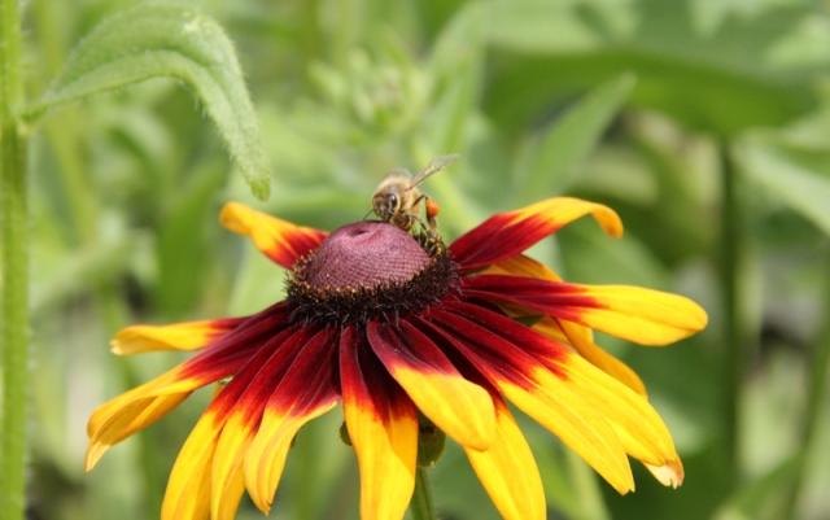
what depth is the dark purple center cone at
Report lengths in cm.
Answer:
20.0 centimeters
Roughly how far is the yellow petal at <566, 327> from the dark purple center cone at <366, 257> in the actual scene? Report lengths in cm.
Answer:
2.8 centimeters
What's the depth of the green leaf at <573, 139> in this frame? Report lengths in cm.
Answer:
28.1 centimeters
